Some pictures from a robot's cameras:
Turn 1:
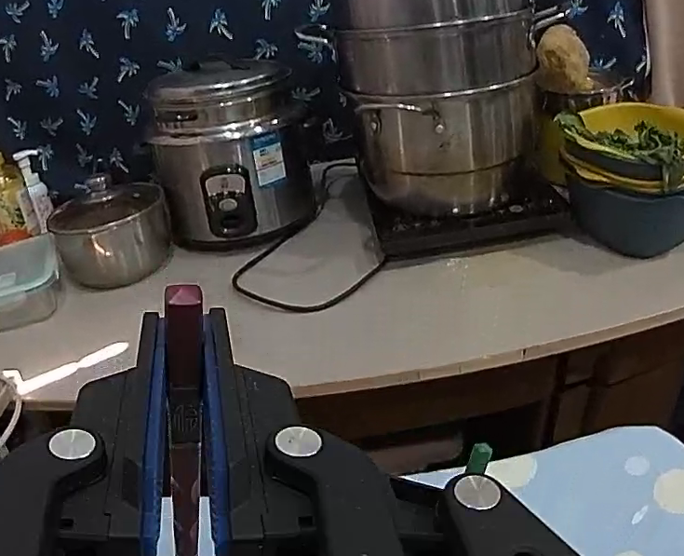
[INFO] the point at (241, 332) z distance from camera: 26.8 inches
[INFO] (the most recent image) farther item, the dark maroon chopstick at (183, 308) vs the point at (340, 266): The point at (340, 266)
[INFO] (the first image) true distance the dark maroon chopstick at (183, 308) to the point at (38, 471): 1.8 inches
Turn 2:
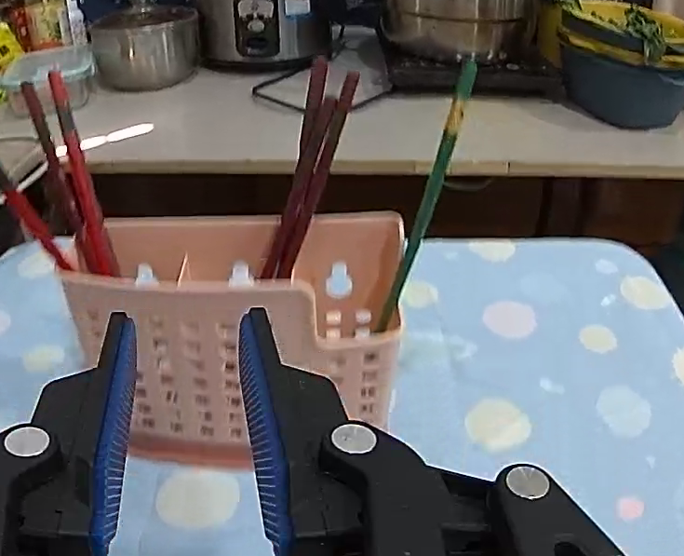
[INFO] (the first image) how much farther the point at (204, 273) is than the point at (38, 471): 30.0 inches
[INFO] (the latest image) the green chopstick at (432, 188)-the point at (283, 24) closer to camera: The green chopstick at (432, 188)
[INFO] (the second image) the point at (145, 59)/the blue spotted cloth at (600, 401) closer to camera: The blue spotted cloth at (600, 401)
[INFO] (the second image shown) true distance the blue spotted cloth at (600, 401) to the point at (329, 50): 30.7 inches
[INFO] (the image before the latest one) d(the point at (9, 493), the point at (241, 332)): 24.7 inches
